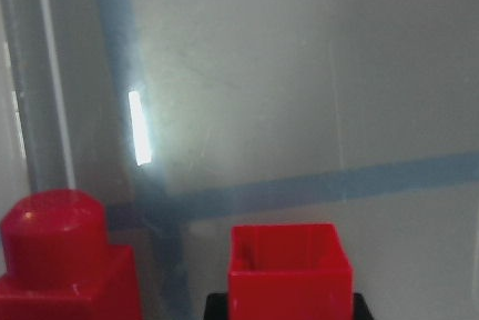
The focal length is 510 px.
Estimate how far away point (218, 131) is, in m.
0.159
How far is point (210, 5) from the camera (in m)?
0.151
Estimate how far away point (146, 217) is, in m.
0.164
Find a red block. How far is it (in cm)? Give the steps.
Location: (288, 299)
Edges: (227, 313), (354, 313)
Size in the image = 354 − 227 = 127 px
True size ≈ 3.2 cm
Distance = focal length × true size / size in the image = 510 × 3.2 / 127 = 12.9 cm
